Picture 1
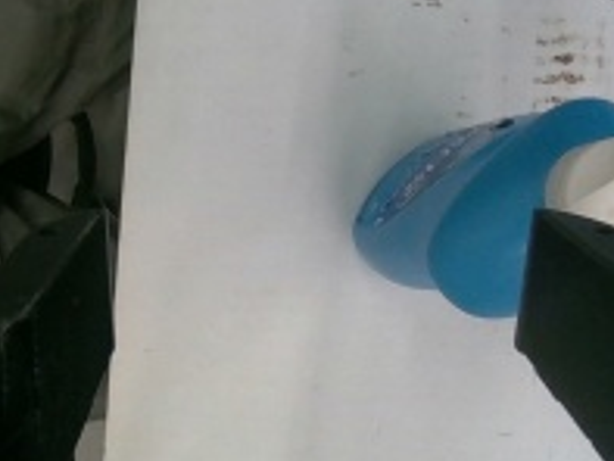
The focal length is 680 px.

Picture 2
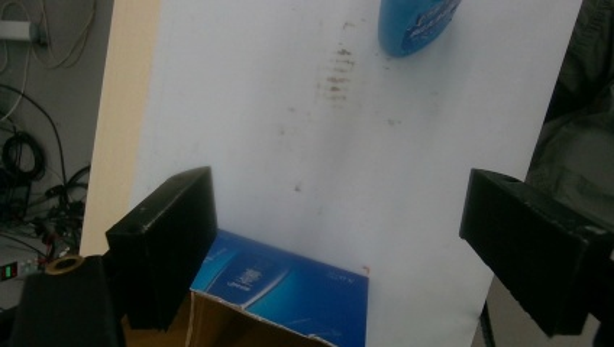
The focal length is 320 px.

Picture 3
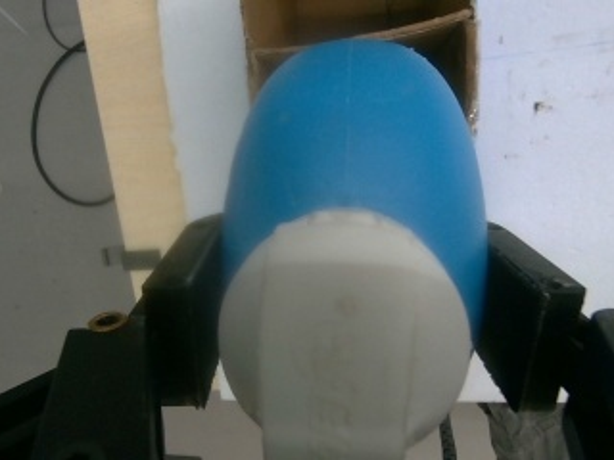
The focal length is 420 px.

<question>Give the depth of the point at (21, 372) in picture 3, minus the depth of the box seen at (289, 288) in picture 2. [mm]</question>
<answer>936</answer>
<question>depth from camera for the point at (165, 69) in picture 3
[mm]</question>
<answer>367</answer>
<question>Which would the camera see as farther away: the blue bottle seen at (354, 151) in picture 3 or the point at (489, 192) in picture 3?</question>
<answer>point at (489, 192) in picture 3</answer>
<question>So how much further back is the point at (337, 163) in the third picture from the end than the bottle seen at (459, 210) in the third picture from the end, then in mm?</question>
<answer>150</answer>
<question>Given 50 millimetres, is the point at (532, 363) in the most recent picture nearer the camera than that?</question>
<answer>no</answer>
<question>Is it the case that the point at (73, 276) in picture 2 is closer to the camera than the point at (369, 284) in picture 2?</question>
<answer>yes</answer>
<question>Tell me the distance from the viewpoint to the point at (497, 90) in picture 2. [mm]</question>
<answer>356</answer>
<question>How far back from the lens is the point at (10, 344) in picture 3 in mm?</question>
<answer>1239</answer>
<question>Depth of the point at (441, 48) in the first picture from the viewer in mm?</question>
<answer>380</answer>
